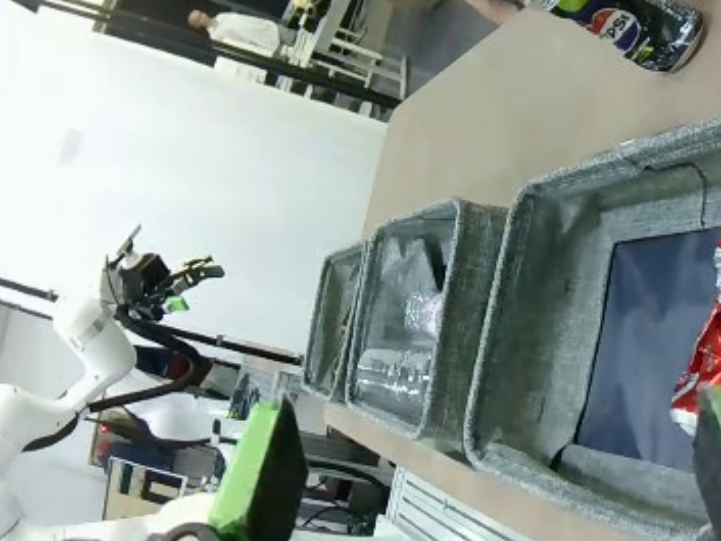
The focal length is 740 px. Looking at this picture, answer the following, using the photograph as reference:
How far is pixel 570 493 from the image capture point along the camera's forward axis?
424 millimetres

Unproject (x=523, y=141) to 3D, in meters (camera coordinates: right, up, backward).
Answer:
(0.176, 0.140, -0.785)

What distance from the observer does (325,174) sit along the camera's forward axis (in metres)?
2.410

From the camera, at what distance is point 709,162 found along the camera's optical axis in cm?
40.4

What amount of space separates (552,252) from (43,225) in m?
1.862

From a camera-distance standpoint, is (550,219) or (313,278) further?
(313,278)

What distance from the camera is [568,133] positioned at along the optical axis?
68.9 centimetres

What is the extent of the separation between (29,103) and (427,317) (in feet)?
6.069

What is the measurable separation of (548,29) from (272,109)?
5.603 feet

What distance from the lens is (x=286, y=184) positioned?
2.354 meters

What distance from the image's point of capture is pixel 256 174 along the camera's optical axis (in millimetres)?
2333

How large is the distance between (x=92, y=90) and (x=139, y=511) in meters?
1.962

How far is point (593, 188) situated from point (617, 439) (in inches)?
7.20

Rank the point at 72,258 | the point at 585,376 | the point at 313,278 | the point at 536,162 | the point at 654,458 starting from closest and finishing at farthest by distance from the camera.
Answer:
the point at 654,458, the point at 585,376, the point at 536,162, the point at 72,258, the point at 313,278

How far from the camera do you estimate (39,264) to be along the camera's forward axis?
2.050 metres

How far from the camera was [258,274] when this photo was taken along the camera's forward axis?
7.414ft

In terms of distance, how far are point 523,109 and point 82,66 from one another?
184.3cm

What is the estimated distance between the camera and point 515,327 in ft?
1.849

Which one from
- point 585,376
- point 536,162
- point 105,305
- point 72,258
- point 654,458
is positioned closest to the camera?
point 654,458

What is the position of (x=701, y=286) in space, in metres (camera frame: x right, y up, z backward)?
(0.217, -0.013, -0.440)

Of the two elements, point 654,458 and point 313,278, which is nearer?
point 654,458

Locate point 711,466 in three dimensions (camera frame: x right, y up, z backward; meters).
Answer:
(0.061, -0.036, -0.119)

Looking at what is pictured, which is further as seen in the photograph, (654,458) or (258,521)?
(654,458)
